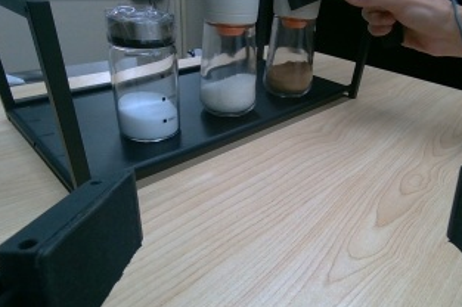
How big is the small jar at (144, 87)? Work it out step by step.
Real span ~ 12.0 cm
Edge pixels: (140, 9), (148, 140)
Span in the image = sqrt((148 - 140)**2 + (140 - 9)**2) = 131 px
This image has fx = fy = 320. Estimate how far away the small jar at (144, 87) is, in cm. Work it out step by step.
Depth = focal length * real span / span in the image = 320 * 12.0 / 131 = 29.3 cm
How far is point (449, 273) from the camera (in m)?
0.223
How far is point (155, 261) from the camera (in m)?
0.210
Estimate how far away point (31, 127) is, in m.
0.334
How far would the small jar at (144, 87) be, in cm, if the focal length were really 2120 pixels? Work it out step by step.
Depth = focal length * real span / span in the image = 2120 * 12.0 / 131 = 194.2 cm
